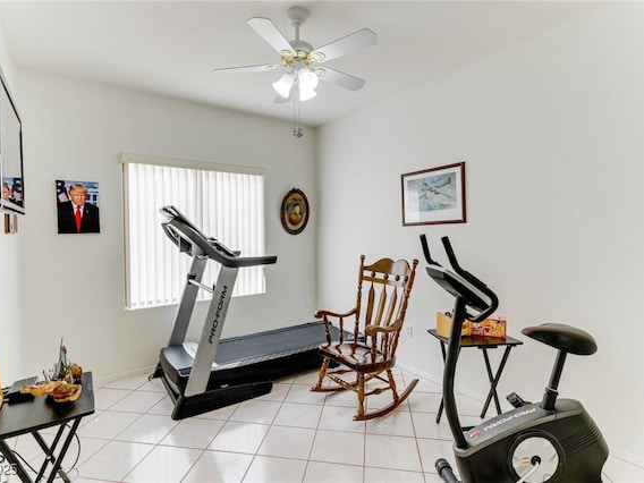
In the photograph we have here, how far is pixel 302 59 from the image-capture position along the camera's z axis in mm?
2184

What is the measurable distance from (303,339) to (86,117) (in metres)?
2.89

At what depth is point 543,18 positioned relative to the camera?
2287 mm

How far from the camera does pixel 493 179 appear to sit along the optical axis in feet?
9.01

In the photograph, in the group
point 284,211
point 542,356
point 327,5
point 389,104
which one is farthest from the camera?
point 284,211

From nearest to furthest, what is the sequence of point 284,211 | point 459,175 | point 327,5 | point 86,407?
point 86,407, point 327,5, point 459,175, point 284,211

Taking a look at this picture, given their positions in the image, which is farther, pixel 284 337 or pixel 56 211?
pixel 284 337

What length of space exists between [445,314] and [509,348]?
17.5 inches

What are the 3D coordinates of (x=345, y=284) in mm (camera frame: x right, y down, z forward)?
(272, 502, 4189)

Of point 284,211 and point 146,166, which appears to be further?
point 284,211

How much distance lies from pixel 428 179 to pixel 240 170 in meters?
2.02

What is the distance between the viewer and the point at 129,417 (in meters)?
2.59

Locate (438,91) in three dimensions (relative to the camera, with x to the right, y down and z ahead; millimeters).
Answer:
(1016, -1315, 3121)

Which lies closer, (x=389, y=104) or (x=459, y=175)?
(x=459, y=175)

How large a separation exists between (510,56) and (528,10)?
0.43 metres

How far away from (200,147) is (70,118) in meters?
1.12

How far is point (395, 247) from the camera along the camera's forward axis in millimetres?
3569

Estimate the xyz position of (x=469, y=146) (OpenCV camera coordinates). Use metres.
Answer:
(1.20, -0.77, 2.90)

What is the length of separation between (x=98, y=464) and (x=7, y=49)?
283 cm

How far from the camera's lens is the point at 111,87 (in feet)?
10.5

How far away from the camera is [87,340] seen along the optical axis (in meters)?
3.13

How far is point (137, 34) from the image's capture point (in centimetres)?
237

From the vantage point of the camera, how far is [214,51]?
2.60 metres
